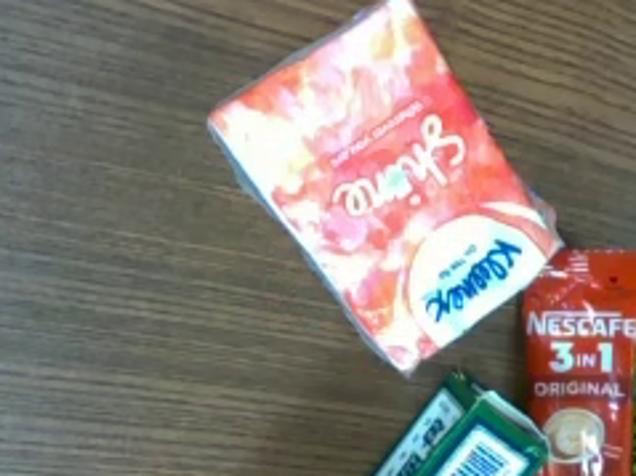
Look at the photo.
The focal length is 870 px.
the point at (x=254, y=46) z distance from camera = 22.0 centimetres
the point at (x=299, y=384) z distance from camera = 23.1 centimetres
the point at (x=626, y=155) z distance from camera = 23.2 centimetres
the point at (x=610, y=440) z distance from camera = 22.8 centimetres
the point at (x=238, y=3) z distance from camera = 21.9 centimetres
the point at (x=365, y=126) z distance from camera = 19.4 centimetres
